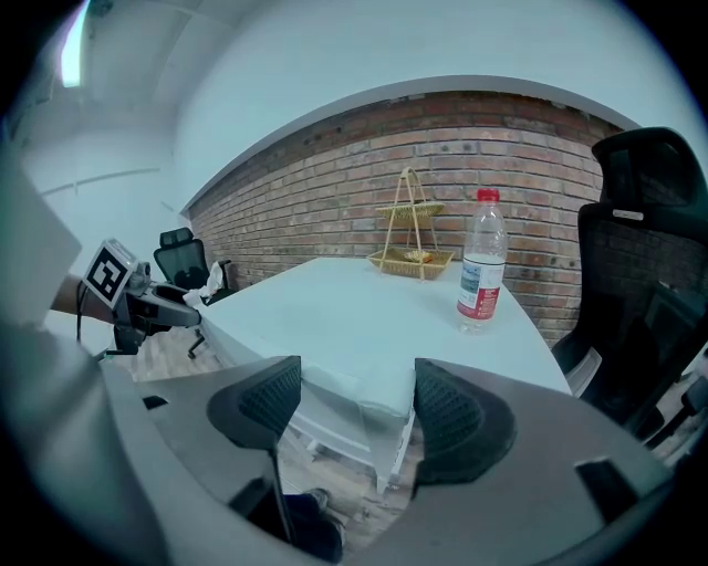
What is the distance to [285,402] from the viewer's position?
0.249 ft

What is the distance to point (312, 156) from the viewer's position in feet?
2.373

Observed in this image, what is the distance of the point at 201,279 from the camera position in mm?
1344

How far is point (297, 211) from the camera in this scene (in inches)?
34.48

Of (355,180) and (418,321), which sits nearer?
(418,321)

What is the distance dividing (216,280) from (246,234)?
632 mm

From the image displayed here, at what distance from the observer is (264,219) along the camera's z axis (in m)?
1.011

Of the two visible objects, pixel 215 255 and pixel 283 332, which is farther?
pixel 215 255

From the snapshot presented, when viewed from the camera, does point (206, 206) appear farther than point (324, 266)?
Yes

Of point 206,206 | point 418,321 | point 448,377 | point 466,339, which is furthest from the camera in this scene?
point 206,206

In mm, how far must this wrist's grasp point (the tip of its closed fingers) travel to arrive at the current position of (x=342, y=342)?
167

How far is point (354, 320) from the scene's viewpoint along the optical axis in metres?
0.321

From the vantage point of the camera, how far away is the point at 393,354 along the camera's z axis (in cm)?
22.9

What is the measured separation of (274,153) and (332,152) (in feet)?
1.377

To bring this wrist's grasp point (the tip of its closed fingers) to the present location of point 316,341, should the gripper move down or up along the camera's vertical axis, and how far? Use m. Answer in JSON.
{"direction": "down", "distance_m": 0.052}

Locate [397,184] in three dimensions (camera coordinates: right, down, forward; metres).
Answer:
(0.175, -0.385, 0.616)

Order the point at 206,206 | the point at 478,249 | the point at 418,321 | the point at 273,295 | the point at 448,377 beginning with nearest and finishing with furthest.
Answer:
1. the point at 448,377
2. the point at 478,249
3. the point at 418,321
4. the point at 273,295
5. the point at 206,206

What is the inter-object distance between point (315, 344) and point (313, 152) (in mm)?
890

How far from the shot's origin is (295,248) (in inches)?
38.12

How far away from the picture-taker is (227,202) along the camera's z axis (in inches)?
45.63

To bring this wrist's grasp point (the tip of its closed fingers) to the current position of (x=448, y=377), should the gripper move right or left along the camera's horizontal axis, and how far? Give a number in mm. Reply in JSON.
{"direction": "right", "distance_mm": 50}

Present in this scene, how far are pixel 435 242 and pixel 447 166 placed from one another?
29.9cm

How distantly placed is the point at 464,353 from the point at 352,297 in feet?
0.884

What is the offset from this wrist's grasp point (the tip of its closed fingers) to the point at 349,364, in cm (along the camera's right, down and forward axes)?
(0.1, 4.0, 6.3)

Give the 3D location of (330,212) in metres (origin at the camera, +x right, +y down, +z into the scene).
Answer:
(-0.121, -0.327, 0.791)

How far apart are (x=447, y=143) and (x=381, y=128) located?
27.5 cm

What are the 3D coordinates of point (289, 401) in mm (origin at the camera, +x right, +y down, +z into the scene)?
(-37, 70, 79)
